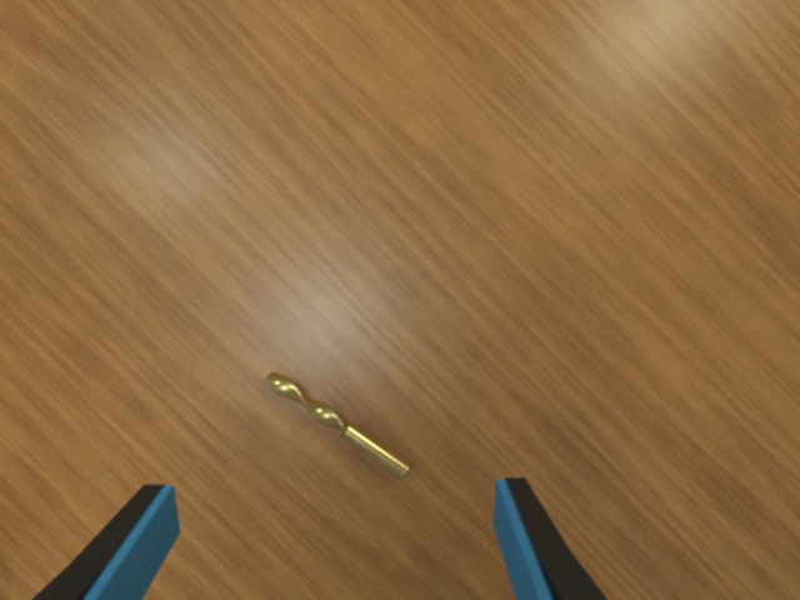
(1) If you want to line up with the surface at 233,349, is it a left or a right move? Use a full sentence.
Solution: To center on the surface at 233,349, the arm must translate left.
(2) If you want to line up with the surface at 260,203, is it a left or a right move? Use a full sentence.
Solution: To center on the surface at 260,203, the arm must translate left.
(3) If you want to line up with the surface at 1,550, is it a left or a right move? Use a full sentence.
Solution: To center on the surface at 1,550, the arm must translate left.
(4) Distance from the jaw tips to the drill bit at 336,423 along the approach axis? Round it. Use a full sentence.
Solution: The axial distance from the jaws to the drill bit at 336,423 is 8 centimeters.
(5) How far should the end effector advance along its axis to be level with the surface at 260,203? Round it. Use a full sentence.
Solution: In the pointing direction, the distance still to close between the jaws and the surface at 260,203 is 11 centimeters.
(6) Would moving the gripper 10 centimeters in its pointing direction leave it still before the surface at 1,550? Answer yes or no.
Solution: no
